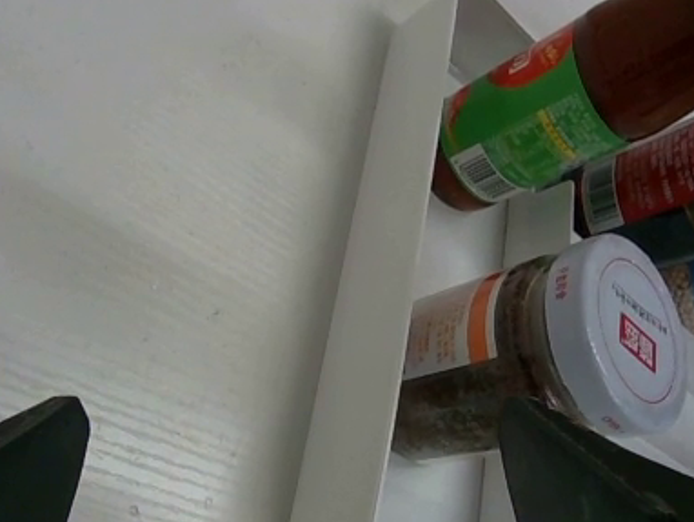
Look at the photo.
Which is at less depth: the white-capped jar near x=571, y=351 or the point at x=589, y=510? The point at x=589, y=510.
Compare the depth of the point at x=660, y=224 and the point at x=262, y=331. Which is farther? The point at x=660, y=224.
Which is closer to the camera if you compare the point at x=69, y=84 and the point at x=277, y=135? The point at x=69, y=84.
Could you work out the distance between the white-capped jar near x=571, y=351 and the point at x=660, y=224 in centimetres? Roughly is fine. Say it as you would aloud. Sixteen centimetres.
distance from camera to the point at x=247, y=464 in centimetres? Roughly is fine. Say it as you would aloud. Twenty-two centimetres.
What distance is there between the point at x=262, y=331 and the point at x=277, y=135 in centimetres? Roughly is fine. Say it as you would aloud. Eight centimetres.
